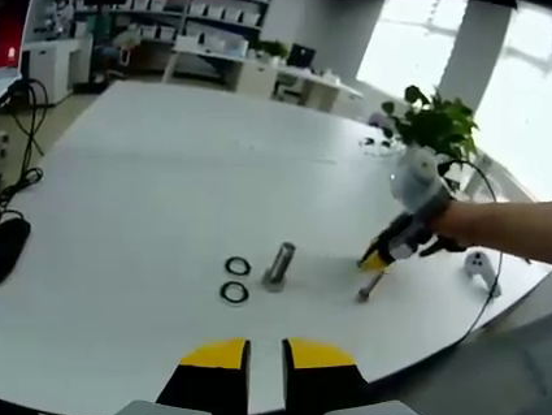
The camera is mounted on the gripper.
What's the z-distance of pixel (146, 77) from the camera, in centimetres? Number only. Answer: 378.2
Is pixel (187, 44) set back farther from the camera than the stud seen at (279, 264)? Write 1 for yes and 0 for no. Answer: 1
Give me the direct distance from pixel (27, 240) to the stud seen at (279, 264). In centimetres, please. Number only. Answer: 35.6
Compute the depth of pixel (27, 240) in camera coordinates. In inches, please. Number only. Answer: 10.4
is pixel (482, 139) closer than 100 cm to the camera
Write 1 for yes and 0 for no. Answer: 0
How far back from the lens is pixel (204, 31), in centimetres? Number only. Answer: 416.6
